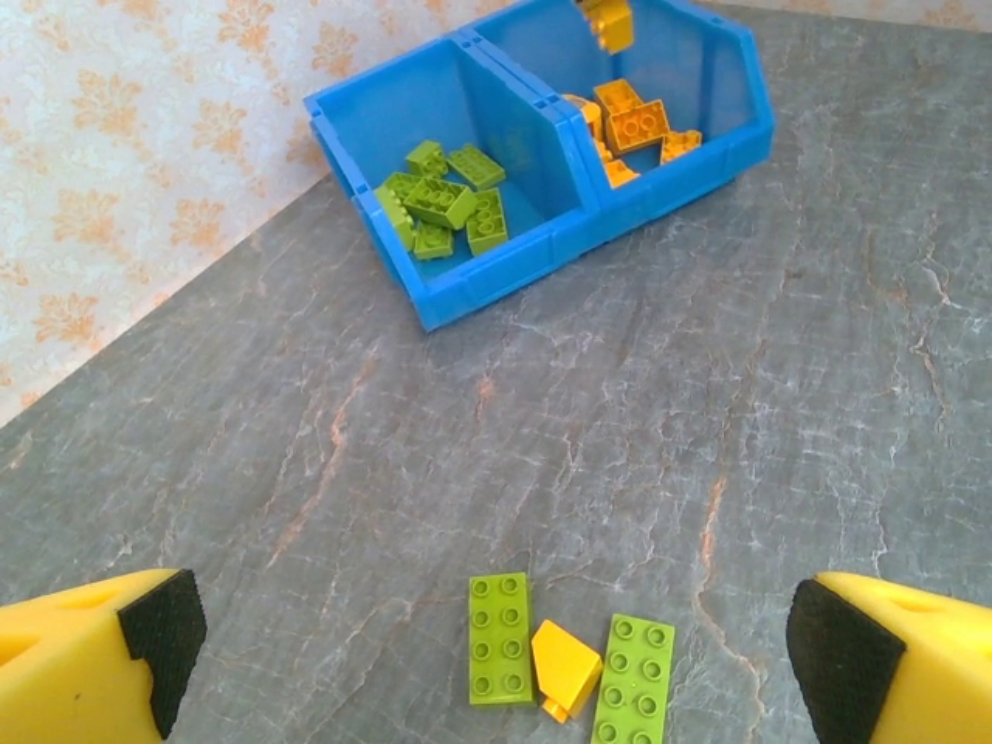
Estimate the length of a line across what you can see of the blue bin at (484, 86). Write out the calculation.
Actual size ≈ 31.2 cm
Opposite edges: (363, 218), (743, 28)
Size in pixels = √((743 − 363)² + (218 − 28)²) = 425 px
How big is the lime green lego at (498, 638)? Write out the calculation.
Actual size ≈ 6.2 cm
Opposite edges: (496, 575), (502, 702)
Size in pixels = √((502 − 496)² + (702 − 575)²) = 127 px
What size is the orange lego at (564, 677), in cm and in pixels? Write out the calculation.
Actual size ≈ 3.2 cm
Opposite edges: (534, 657), (589, 694)
Size in pixels = √((589 − 534)² + (694 − 657)²) = 66 px
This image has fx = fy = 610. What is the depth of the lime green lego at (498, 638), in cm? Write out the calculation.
Depth = focal length × actual size / size in pixels = 610 × 6.2 / 127 = 29.8 cm
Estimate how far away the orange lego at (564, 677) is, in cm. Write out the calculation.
Depth = focal length × actual size / size in pixels = 610 × 3.2 / 66 = 29.6 cm
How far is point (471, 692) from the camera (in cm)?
30.1
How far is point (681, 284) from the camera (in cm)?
45.4
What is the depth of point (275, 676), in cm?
34.6
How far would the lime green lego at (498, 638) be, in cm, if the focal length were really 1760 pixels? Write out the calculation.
Depth = focal length × actual size / size in pixels = 1760 × 6.2 / 127 = 85.9 cm
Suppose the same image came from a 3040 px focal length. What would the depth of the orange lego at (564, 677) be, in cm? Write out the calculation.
Depth = focal length × actual size / size in pixels = 3040 × 3.2 / 66 = 147.4 cm
